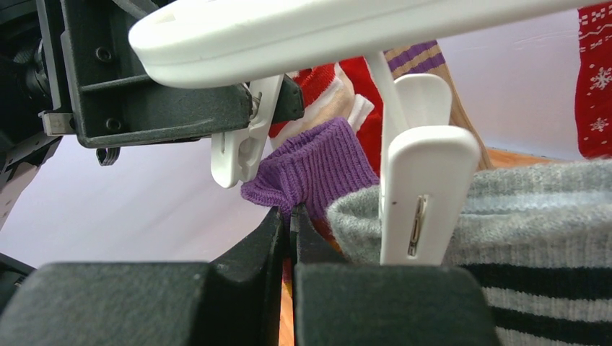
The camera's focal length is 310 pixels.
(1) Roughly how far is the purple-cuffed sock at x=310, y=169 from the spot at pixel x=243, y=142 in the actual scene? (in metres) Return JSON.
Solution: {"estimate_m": 0.034}
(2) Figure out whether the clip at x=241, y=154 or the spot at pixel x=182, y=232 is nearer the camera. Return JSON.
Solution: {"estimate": "clip at x=241, y=154"}
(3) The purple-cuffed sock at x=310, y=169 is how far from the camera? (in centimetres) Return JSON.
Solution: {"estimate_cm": 13.9}
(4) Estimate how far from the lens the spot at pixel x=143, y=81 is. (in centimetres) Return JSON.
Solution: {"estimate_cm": 12.3}
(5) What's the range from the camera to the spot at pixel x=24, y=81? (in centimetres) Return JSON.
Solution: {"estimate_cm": 19.5}
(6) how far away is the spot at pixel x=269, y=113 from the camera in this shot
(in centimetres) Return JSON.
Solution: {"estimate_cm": 12.1}
